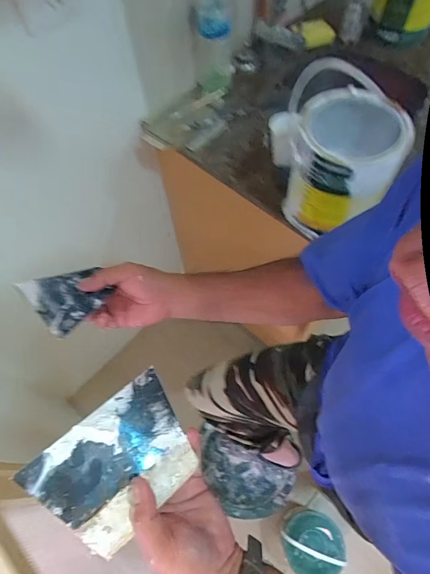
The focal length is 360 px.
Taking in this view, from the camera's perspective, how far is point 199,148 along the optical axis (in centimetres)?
82.0

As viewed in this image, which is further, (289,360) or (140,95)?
(140,95)

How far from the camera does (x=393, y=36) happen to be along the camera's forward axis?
1010mm

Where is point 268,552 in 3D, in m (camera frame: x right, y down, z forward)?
(0.169, 0.831, 1.117)

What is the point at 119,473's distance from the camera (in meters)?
0.316

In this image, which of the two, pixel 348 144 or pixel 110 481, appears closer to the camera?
pixel 110 481

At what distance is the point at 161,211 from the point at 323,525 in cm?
102.6

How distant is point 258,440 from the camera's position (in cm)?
83.0

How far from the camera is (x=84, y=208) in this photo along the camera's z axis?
93.5 centimetres

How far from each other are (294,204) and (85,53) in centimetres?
55.2

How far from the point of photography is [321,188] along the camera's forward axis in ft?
1.866

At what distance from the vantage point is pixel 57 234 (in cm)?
94.1

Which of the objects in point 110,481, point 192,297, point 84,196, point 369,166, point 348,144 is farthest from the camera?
point 84,196

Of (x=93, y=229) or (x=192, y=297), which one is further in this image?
(x=93, y=229)

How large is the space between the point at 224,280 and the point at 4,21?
588 millimetres

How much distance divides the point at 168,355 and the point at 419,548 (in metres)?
1.195

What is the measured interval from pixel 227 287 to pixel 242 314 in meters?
0.039

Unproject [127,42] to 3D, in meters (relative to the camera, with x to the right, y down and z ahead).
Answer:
(-0.194, -0.540, 0.791)

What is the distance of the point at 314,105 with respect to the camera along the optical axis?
0.581 meters

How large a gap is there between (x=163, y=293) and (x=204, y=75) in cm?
82.6

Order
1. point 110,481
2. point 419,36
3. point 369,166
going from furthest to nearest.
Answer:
point 419,36 → point 369,166 → point 110,481

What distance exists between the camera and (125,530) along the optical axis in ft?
0.982

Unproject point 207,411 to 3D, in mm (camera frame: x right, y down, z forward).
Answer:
(-14, 245, 705)
